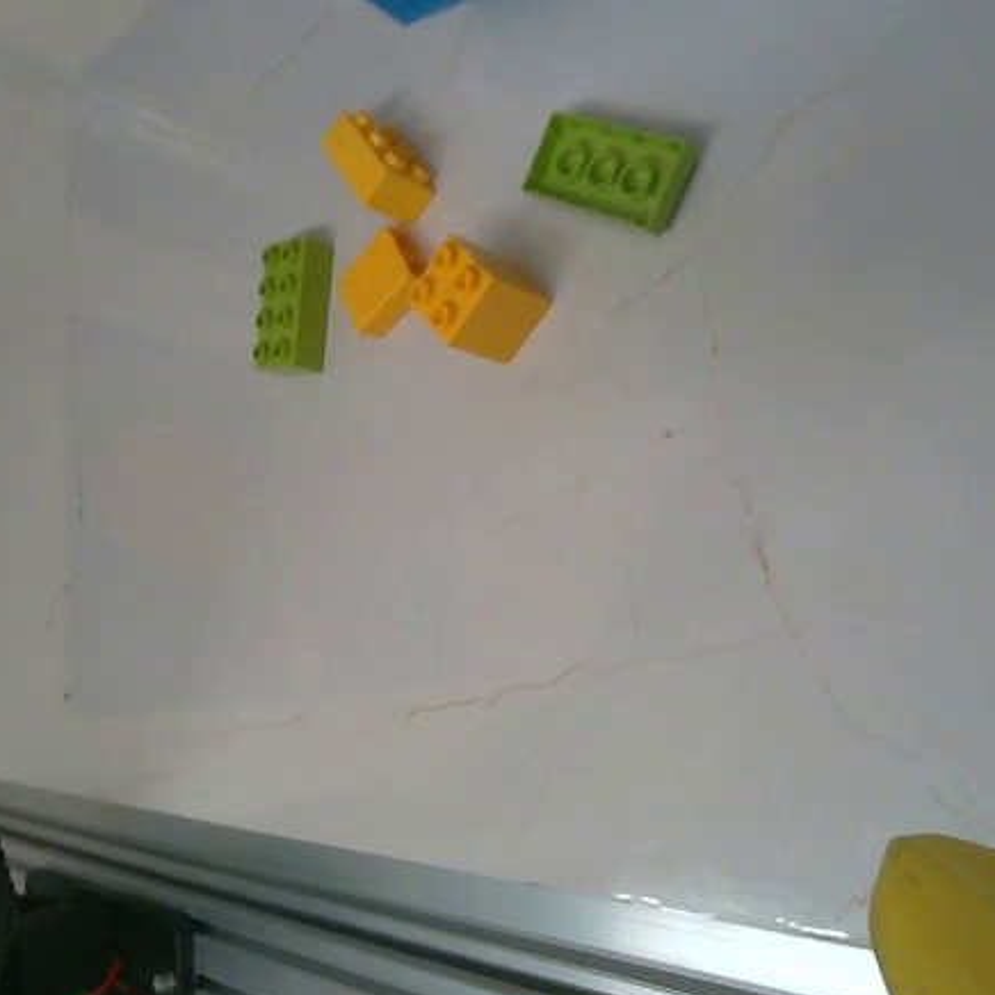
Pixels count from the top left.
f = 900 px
Question: If the green brick near (624, 172) were slid straight toward the orange-yellow brick near (379, 274), would it move left or right across the image?
Answer: Left

Question: Would shifting the orange-yellow brick near (379, 274) a little to the right in the picture bring it closer to the green brick near (624, 172) there?
Answer: Yes

